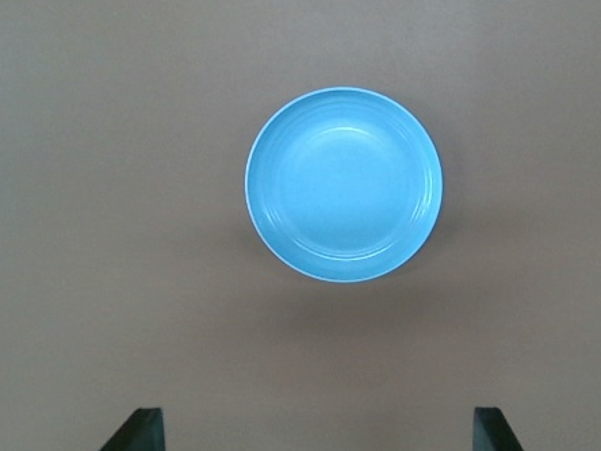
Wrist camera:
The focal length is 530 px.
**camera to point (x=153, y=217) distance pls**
Close to 583 millimetres.

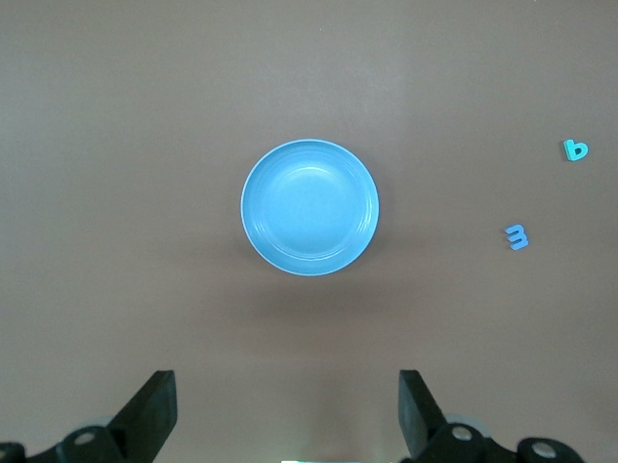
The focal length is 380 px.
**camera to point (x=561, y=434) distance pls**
Close to 626 millimetres.

